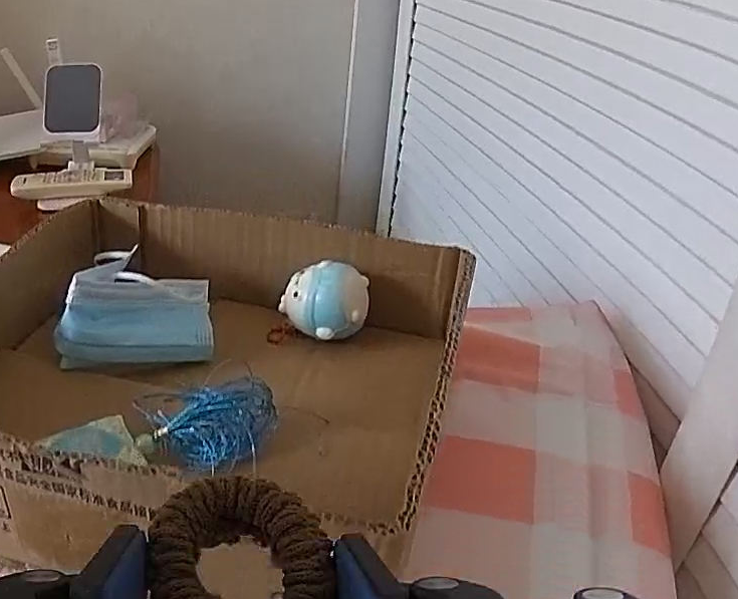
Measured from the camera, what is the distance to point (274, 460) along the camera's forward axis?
343 millimetres

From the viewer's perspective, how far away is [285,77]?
3.383ft

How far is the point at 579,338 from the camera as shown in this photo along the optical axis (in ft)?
1.671

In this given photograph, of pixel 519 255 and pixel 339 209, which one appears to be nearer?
pixel 519 255

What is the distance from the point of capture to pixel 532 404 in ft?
1.425

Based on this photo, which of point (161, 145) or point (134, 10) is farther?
point (161, 145)

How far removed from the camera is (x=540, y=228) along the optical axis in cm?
65.6

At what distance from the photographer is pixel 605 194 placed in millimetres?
549

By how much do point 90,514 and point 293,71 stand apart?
2.867ft

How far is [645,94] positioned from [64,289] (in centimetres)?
41.5

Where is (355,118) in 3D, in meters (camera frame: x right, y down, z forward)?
(-0.014, -0.262, 1.069)

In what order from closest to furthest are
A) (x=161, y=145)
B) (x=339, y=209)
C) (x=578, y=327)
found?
1. (x=578, y=327)
2. (x=161, y=145)
3. (x=339, y=209)

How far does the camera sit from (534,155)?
0.660 meters

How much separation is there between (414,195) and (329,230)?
55.1cm

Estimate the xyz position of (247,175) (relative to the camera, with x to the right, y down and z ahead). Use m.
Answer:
(-0.175, -0.185, 1.089)

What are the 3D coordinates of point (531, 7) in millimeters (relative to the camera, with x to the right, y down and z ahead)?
(156, -268, 644)

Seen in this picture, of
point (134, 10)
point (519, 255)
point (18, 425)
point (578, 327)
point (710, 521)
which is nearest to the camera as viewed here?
point (18, 425)

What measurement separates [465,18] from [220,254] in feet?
1.577

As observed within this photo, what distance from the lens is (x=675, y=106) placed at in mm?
457

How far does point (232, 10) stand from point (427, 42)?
10.69 inches

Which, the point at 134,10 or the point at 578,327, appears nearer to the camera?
the point at 578,327

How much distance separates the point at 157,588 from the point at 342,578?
1.31 inches

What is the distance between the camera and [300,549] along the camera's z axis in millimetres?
132
